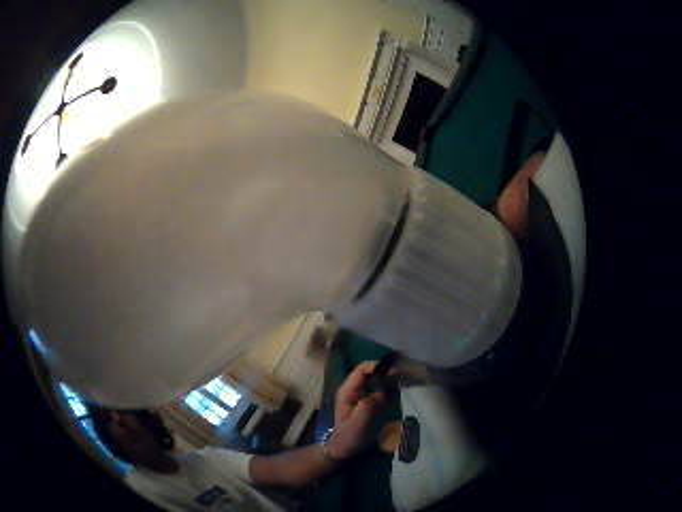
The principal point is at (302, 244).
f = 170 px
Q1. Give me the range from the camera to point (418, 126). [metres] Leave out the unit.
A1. 1.729

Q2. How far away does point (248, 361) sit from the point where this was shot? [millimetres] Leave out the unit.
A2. 2091

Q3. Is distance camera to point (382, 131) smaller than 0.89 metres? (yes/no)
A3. No.

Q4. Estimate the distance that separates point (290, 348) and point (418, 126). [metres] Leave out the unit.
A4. 3.832

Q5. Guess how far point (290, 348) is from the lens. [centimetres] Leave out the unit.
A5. 226.4

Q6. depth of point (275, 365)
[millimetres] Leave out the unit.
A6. 2103

